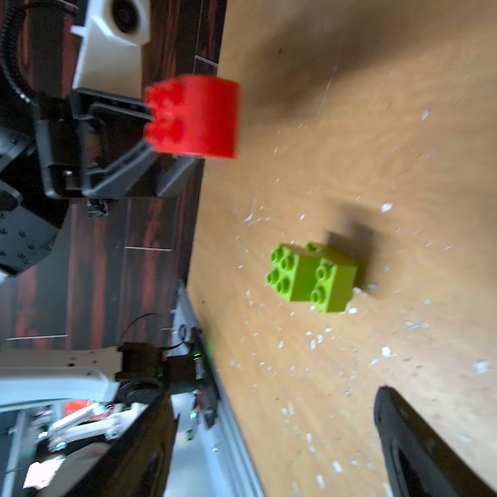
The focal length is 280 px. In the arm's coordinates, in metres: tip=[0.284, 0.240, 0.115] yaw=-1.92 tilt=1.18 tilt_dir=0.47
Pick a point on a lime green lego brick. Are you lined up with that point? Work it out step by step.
Lime green lego brick: at (331, 294)
Spot straight below the gripper: (449, 373)
Error right in the image ~ -0.050 m
Error up in the image ~ 0.040 m
Image right, in the arm's axes = (cos(yaw), sin(yaw)) = (cos(-1.92), sin(-1.92)) = (-0.342, -0.940)
Image up, in the arm's axes = (-sin(yaw), cos(yaw)) = (0.940, -0.342)
Move = error right * image right + error up * image up = -0.050 * (-0.342, -0.940) + 0.040 * (0.940, -0.342) = (0.055, 0.033) m
New position = tip + move = (0.284, 0.240) + (0.055, 0.033) = (0.339, 0.273) m
Distance to move = sqrt(0.055**2 + 0.033**2) = 0.064 m
Lined up (within 0.02 m)? 0.064 >= 0.02, so no
